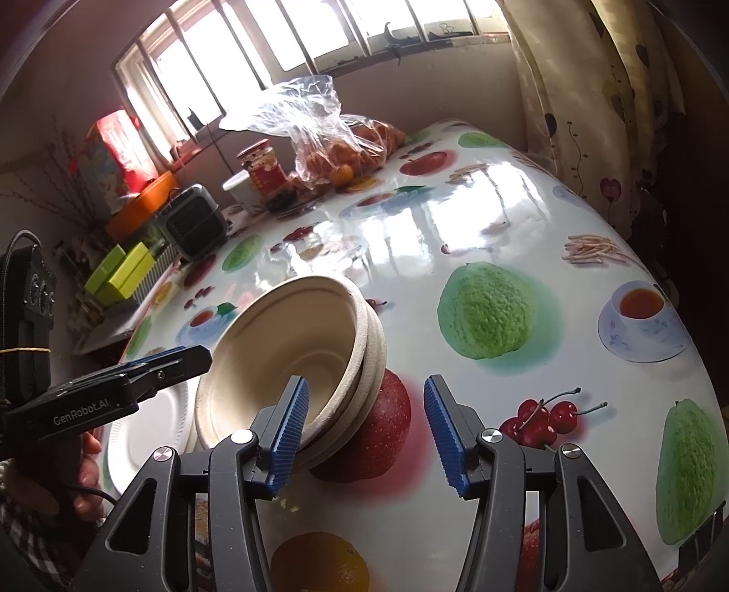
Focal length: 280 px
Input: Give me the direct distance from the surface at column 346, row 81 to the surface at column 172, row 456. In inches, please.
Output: 28.9 inches
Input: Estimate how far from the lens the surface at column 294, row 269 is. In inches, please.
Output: 12.5 inches
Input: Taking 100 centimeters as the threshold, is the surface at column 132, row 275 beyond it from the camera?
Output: no
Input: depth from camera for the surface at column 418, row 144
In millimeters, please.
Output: 473 millimeters
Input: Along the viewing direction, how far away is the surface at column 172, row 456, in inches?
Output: 2.4 inches
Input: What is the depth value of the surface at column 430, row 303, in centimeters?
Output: 21.2 centimeters
